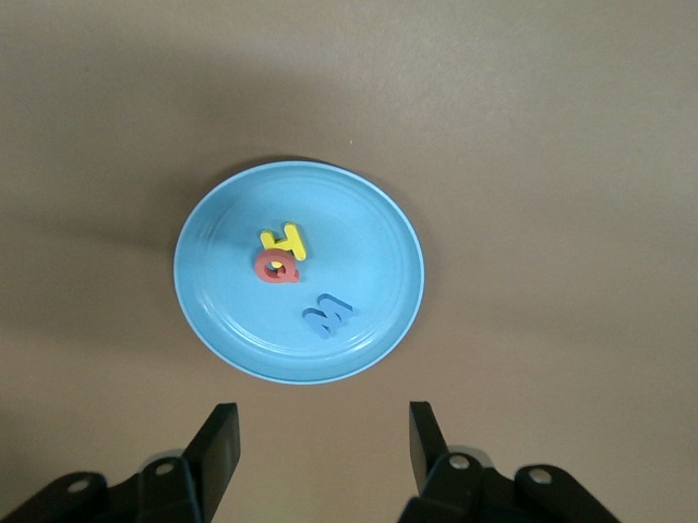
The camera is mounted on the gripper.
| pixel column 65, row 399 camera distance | 40.1 centimeters |
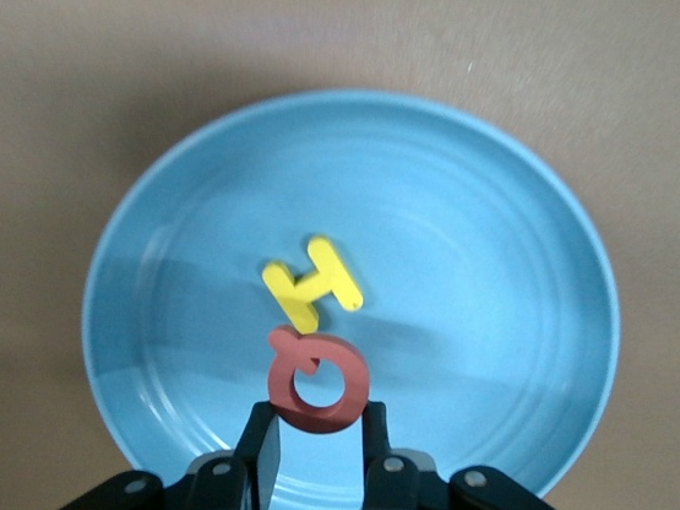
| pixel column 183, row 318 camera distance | 19.0 centimeters |
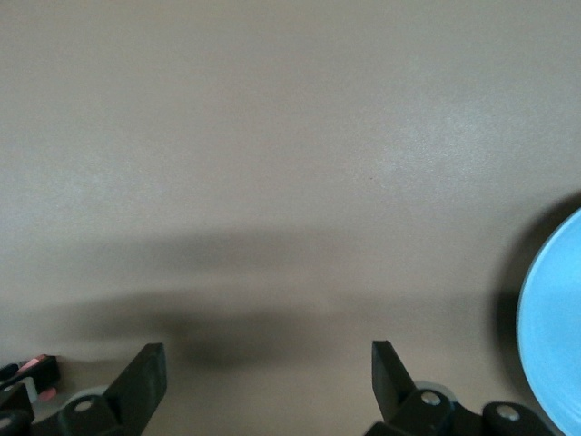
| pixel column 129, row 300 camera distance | 27.9 centimeters |
